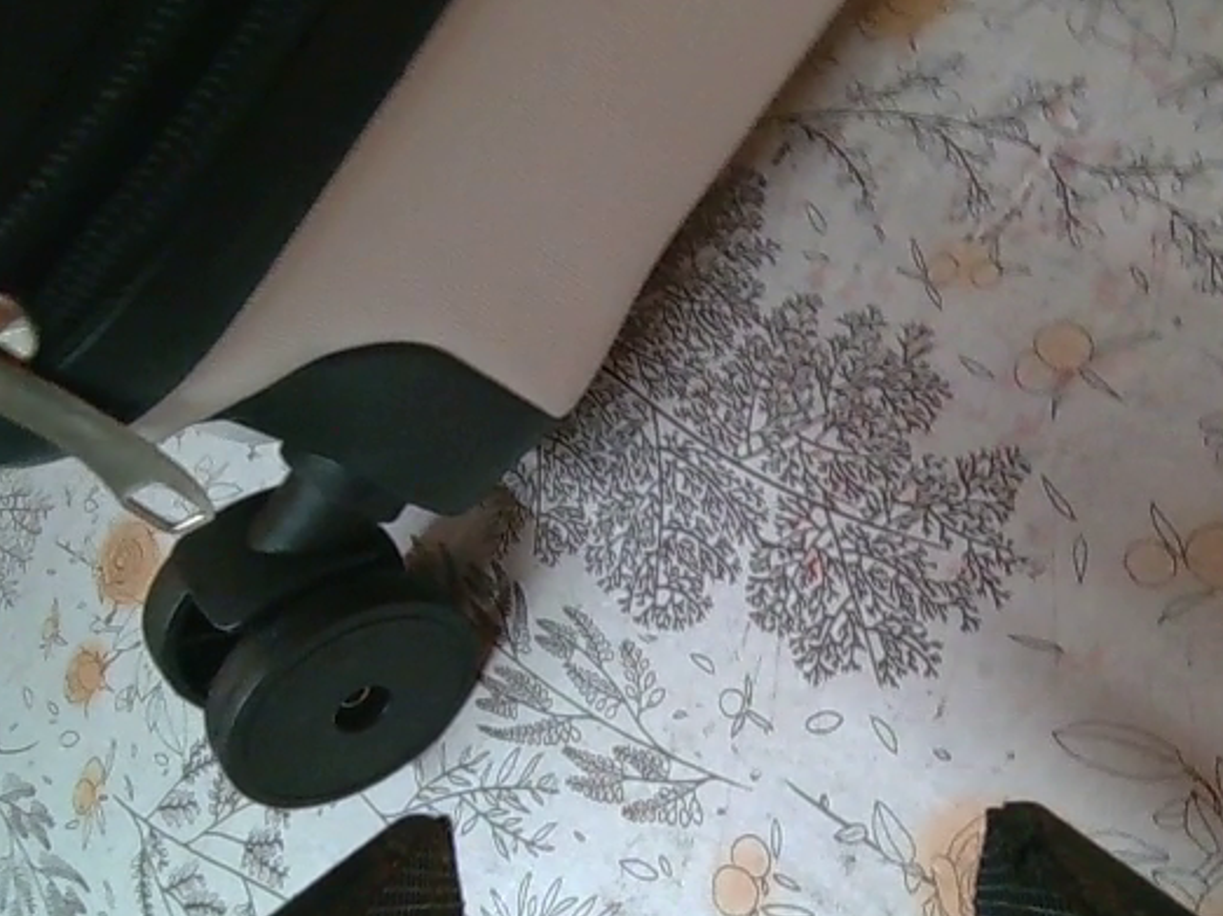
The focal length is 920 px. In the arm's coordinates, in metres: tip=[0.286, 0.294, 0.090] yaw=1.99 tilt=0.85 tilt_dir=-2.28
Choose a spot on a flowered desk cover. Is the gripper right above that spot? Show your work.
Flowered desk cover: at (1001, 467)
Going straight down, the gripper lands at: (912, 832)
Offset right in the picture ≈ 0.023 m
Offset up in the picture ≈ 0.065 m
Picture right, in the arm's axes = (cos(yaw), sin(yaw)) = (cos(1.99), sin(1.99)) = (-0.407, 0.913)
Picture up, in the arm's axes = (-sin(yaw), cos(yaw)) = (-0.913, -0.407)
Move = offset right · picture right + offset up · picture up = 0.023 · (-0.407, 0.913) + 0.065 · (-0.913, -0.407) = (-0.069, -0.005) m
New position = tip + move = (0.286, 0.294) + (-0.069, -0.005) = (0.217, 0.289) m
Length of the move = √((-0.069)² + (-0.005)²) = 0.069 m
Lined up (within 0.02 m)? 0.069 ≥ 0.02, so no
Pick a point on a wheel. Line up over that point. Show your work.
Wheel: at (333, 692)
Going straight down, the gripper lands at: (912, 832)
Offset right in the picture ≈ -0.106 m
Offset up in the picture ≈ 0.029 m
Picture right, in the arm's axes = (cos(yaw), sin(yaw)) = (cos(1.99), sin(1.99)) = (-0.407, 0.913)
Picture up, in the arm's axes = (-sin(yaw), cos(yaw)) = (-0.913, -0.407)
Move = offset right · picture right + offset up · picture up = -0.106 · (-0.407, 0.913) + 0.029 · (-0.913, -0.407) = (0.017, -0.109) m
New position = tip + move = (0.286, 0.294) + (0.017, -0.109) = (0.303, 0.185) m
Length of the move = √(0.017² + (-0.109)²) = 0.110 m
Already lined up (within 0.02 m)? 0.110 ≥ 0.02, so no
